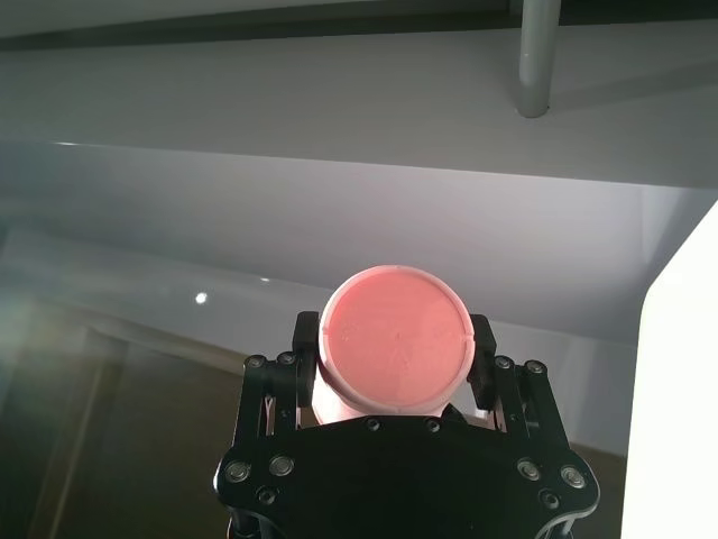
Measured from the camera, the farther of the spot at (160,400) and the spot at (650,217) is the spot at (160,400).
Of the spot at (227,206) and the spot at (678,198), the one with the larger depth is the spot at (227,206).
From the viewpoint of this photo, the spot at (314,265) is 119.5 cm away.
The camera sees the spot at (515,79) at a depth of 77.0 cm.
The spot at (440,267) is at a depth of 97.5 cm.
The spot at (160,400) lies at a distance from the spot at (314,265) of about 72.0 cm.
